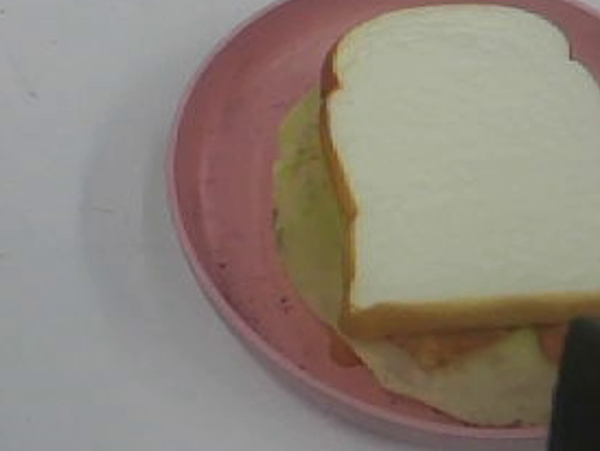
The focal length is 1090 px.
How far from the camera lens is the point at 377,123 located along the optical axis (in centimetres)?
39.0

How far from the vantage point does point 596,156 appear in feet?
1.27

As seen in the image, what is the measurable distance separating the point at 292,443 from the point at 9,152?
0.17 meters

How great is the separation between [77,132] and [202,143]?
55 mm

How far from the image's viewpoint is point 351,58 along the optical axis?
1.337 feet

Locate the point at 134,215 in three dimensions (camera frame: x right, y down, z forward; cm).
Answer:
(-6.5, -0.4, 42.5)

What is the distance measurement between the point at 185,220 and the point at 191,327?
0.04m

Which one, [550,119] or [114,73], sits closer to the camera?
[550,119]

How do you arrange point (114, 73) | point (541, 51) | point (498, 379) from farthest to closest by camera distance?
point (114, 73) > point (541, 51) > point (498, 379)

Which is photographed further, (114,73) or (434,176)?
(114,73)

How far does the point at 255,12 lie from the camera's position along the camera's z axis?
48.8cm

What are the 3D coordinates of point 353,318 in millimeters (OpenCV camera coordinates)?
(17, 29, 356)

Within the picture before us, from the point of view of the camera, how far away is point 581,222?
1.219 ft

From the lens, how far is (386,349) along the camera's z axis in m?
0.37

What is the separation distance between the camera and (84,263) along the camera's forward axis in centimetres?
41.2

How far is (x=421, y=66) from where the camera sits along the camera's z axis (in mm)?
406

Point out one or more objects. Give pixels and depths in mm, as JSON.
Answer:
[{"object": "sandwich", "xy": [489, 200], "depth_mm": 375}]

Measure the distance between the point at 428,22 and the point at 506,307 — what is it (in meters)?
0.12
